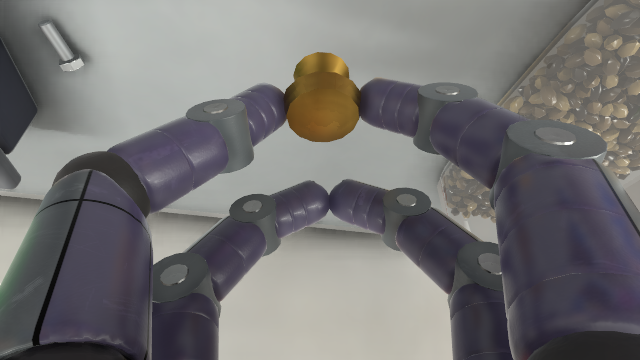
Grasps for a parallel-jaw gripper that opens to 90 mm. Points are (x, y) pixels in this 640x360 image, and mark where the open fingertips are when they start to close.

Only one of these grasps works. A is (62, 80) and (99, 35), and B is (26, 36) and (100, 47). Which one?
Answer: A

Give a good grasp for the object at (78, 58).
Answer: [[27, 46], [105, 45]]

